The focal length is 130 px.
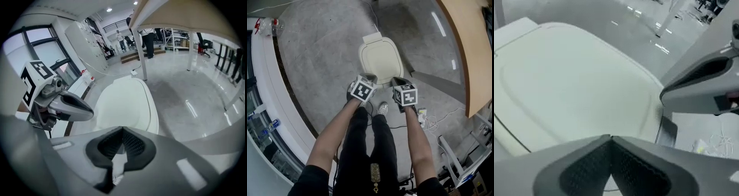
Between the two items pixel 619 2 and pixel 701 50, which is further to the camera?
pixel 619 2

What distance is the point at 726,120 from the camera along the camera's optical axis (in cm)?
92.1

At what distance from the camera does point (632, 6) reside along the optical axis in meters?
1.362

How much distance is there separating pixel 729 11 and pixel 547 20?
0.979 m

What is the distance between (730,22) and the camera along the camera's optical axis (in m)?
0.233

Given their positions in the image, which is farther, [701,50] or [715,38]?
[701,50]

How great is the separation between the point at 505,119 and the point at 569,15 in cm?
101.0

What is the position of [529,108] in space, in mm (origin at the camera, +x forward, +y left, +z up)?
(131, 92, -14)

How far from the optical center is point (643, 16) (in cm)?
130.7

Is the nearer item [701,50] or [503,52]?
[503,52]

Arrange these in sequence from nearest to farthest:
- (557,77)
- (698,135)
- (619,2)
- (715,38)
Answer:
(557,77), (715,38), (698,135), (619,2)

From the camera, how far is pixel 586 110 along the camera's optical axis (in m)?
0.153

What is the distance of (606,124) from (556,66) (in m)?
0.092

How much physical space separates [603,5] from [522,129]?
1.393 m

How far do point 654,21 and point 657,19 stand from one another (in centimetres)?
9.7

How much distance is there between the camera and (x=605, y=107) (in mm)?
161

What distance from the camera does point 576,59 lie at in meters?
0.169

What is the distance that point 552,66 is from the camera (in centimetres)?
15.0

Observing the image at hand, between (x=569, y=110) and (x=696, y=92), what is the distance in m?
0.134

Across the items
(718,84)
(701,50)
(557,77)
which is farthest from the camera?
(701,50)

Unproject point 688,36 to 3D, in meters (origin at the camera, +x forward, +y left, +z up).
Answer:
(1.508, -0.939, 0.753)

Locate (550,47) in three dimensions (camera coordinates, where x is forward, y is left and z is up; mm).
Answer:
(156, 86, 63)

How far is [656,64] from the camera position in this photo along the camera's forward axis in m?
0.941
